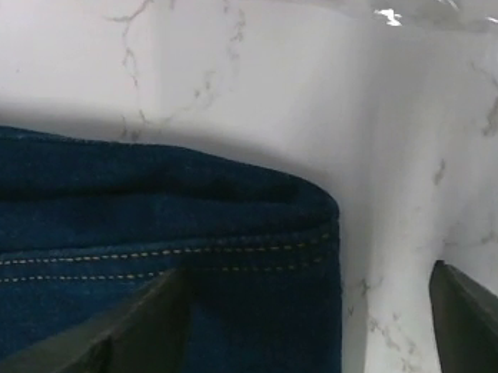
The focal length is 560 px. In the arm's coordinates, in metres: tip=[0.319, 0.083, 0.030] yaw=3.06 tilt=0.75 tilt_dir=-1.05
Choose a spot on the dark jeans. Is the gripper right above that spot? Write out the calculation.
Dark jeans: pixel (10, 236)
Spot straight below the gripper: (309, 280)
Error right in the image ≈ -0.091 m
Error up in the image ≈ 0.006 m
Image right, in the arm's axes = (cos(yaw), sin(yaw)) = (cos(3.06), sin(3.06)) = (-0.997, 0.082)
Image up, in the arm's axes = (-sin(yaw), cos(yaw)) = (-0.082, -0.997)
Move = error right * image right + error up * image up = -0.091 * (-0.997, 0.082) + 0.006 * (-0.082, -0.997) = (0.090, -0.013) m
New position = tip + move = (0.319, 0.083) + (0.090, -0.013) = (0.409, 0.070) m
Length of the move = sqrt(0.090^2 + (-0.013)^2) = 0.091 m
Lined up (within 0.02 m)? 0.091 >= 0.02, so no
